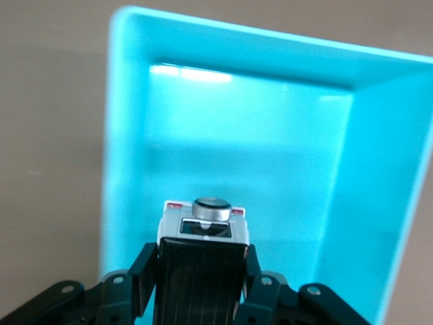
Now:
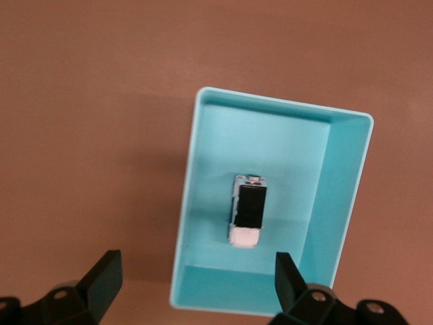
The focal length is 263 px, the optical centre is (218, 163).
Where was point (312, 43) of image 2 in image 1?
out of view
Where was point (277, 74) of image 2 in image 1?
[268, 11]
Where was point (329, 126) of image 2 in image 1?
[351, 95]
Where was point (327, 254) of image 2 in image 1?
[358, 299]
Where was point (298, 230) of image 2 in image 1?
[306, 255]
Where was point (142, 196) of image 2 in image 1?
[60, 217]
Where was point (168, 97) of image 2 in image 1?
[88, 54]
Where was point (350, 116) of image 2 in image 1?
[399, 70]
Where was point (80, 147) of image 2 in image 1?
out of view
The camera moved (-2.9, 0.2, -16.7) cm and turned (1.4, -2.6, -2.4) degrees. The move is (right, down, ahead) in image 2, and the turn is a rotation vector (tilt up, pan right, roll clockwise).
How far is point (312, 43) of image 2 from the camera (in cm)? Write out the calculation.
Match in image 1: out of view, so can't triangulate
Depth ≈ 42.5 cm
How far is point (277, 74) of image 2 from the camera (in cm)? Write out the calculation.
Match in image 1: (268, 11)
Lens distortion: small
Corrected for the turn = (268, 11) rotated by (-1.4, 2.6, 2.4) degrees = (286, 20)
Disparity in y = 20 − 74 = -54 px
Pixels from centre = 20 − 163 = -143 px
Depth = (focal length × move down − pixels from centre × move ahead) / disparity = (263 × 0.2 − (-143) × (-16.7)) / (-54) = (52.6 − 2388.1) / (-54) = -2335.5 / (-54) = 43.2 cm
